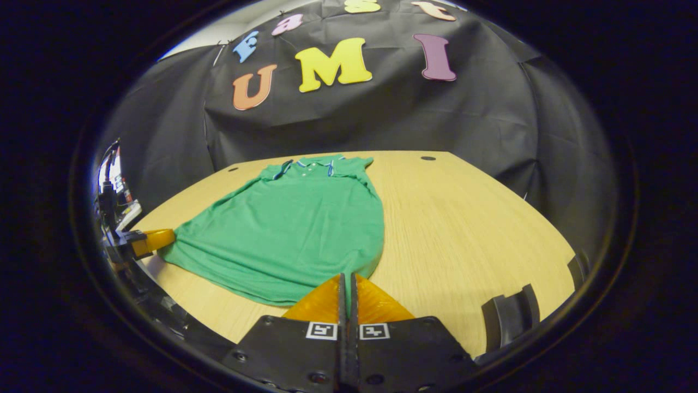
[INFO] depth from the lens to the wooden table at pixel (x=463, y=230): 212 millimeters
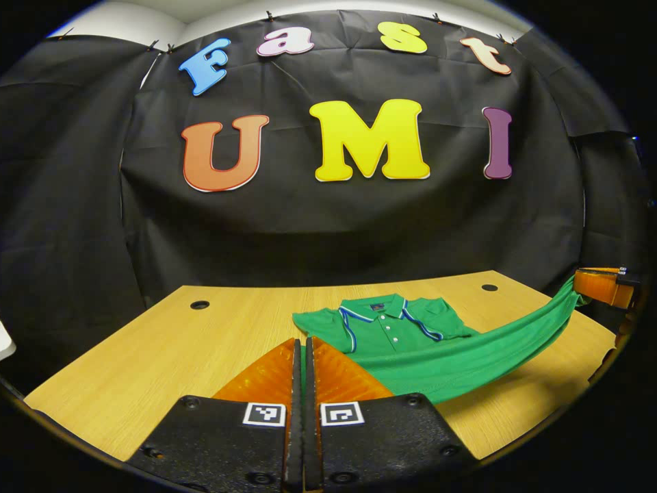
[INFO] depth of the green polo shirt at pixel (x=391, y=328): 379 millimeters
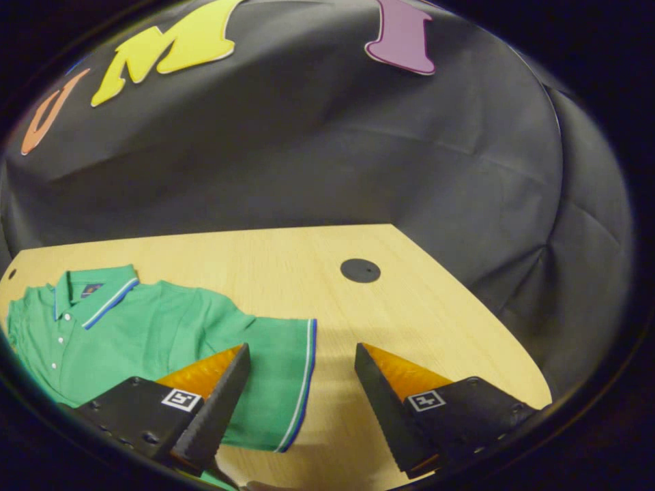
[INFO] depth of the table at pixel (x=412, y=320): 223 millimeters
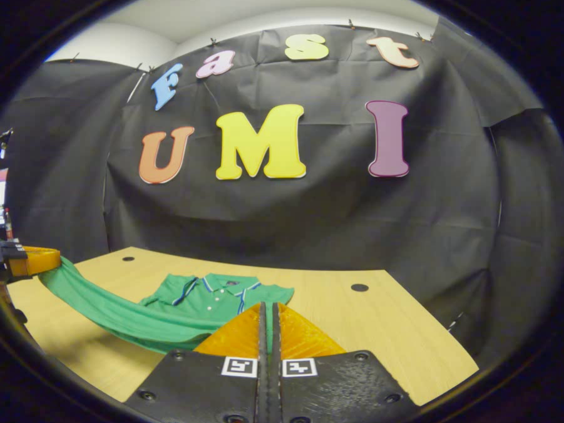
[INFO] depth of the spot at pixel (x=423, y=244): 602 millimeters
